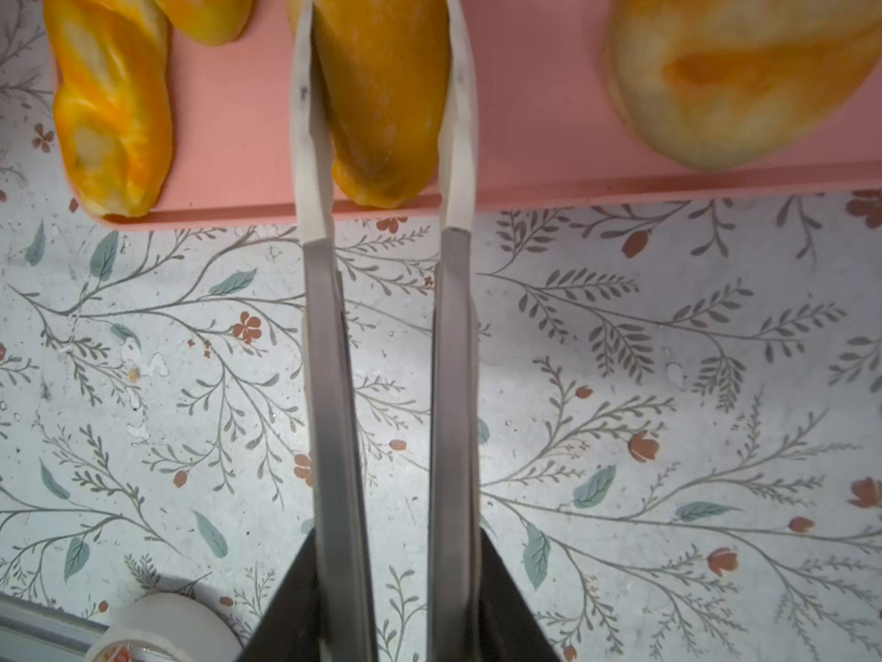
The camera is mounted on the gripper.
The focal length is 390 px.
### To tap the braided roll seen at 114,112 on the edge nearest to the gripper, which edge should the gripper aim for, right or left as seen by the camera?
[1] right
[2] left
1

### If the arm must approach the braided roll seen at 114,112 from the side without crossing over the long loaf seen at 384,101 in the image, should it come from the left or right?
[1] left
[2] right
1

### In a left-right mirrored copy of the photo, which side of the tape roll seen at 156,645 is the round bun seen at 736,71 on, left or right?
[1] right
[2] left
2

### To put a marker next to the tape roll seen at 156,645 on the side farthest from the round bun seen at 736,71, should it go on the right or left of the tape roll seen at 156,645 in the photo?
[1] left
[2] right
1

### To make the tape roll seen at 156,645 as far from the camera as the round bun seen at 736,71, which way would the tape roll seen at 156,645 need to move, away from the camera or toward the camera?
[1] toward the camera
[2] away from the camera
1

